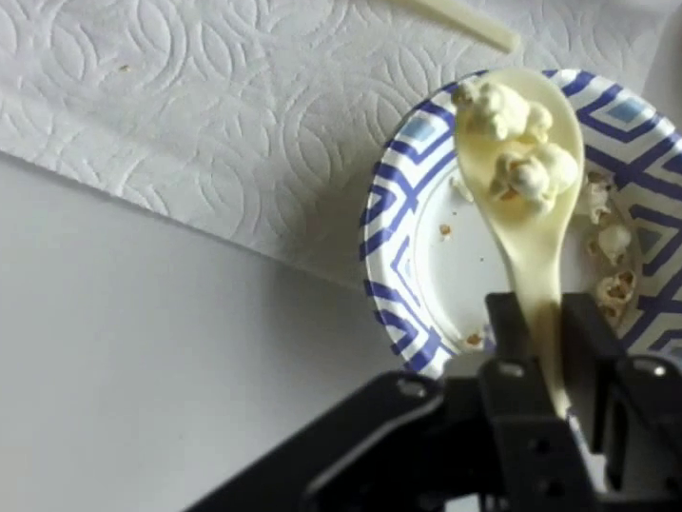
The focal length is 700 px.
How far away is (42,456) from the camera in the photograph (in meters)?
0.268

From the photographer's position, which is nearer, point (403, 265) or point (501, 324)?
point (501, 324)

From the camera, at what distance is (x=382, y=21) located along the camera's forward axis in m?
0.306

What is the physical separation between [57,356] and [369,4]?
0.628 feet

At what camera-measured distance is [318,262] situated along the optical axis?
11.31 inches

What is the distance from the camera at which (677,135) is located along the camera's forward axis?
0.270m

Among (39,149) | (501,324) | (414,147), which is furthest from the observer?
(39,149)

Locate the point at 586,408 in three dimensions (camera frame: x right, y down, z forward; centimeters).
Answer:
(5.1, 3.2, 13.9)

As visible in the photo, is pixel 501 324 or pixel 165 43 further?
pixel 165 43

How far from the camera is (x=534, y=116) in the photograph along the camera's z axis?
0.594ft

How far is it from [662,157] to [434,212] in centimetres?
9.6

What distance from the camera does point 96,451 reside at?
269 millimetres

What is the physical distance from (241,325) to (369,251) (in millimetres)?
65

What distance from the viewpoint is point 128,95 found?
291mm

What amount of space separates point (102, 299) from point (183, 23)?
117 mm

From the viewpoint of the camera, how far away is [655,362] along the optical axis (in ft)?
0.408

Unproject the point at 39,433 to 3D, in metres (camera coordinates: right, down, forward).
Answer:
(-0.109, 0.065, 0.269)
